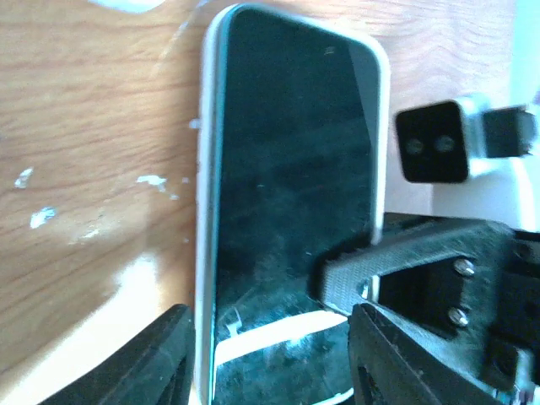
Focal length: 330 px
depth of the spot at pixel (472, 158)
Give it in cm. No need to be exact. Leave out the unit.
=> 15
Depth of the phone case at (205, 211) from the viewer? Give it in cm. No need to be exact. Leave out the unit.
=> 12
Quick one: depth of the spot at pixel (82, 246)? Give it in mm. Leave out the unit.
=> 96
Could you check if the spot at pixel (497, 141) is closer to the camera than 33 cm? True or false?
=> True
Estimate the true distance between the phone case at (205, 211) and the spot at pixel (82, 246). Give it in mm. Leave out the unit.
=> 39
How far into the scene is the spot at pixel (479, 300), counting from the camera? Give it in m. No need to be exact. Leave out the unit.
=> 0.14
